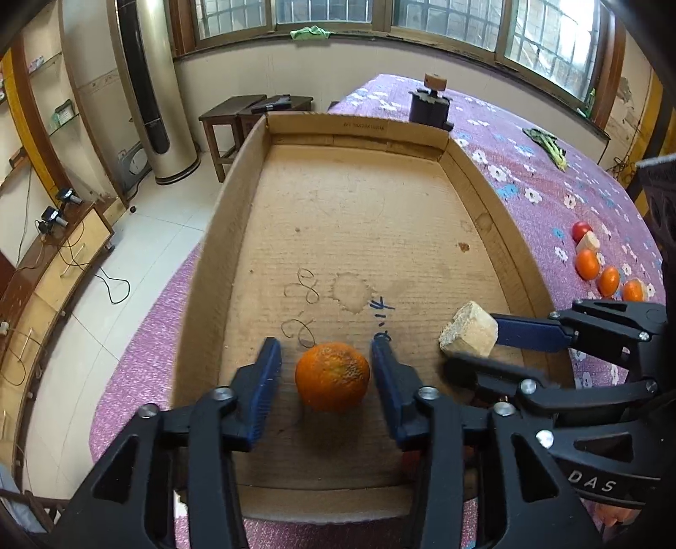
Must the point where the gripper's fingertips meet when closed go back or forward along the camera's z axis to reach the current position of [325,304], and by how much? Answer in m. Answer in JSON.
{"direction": "forward", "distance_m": 0.019}

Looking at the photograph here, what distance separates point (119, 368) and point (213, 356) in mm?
82

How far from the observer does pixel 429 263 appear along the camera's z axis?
172mm

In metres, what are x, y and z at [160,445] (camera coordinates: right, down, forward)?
(-0.052, 0.053, 0.057)

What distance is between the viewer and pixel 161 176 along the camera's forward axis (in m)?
1.51

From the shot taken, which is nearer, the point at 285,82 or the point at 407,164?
the point at 407,164

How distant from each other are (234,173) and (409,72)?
51.66 inches

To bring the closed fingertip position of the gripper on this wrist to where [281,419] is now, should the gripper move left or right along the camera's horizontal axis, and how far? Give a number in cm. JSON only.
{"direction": "left", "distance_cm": 2.1}

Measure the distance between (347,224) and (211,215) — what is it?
0.314ft

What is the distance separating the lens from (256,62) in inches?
43.22

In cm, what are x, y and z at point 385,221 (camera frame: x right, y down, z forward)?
(4.6, -4.2, 19.2)

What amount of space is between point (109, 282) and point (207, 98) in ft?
4.42

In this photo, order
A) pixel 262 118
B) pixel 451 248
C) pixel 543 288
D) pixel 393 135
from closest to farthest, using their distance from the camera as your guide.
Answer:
pixel 543 288, pixel 451 248, pixel 262 118, pixel 393 135

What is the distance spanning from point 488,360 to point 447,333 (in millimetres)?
36

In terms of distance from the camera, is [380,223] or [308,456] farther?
[380,223]

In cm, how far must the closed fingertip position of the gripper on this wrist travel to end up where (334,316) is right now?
2.0

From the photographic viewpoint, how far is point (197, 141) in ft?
5.49

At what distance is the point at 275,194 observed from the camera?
0.668ft

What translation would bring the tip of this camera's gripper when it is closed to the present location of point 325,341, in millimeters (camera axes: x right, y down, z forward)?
(1, -1, 7)

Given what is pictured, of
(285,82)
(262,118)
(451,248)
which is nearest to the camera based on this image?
(451,248)

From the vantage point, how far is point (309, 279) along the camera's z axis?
158mm

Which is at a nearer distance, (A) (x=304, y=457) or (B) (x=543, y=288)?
(A) (x=304, y=457)

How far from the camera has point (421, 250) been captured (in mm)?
178

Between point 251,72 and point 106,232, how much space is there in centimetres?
127.2

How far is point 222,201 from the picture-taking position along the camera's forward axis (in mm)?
148

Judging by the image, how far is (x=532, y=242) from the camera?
201mm

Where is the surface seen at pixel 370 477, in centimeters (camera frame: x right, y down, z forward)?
(2.2, 9.7, 9.7)
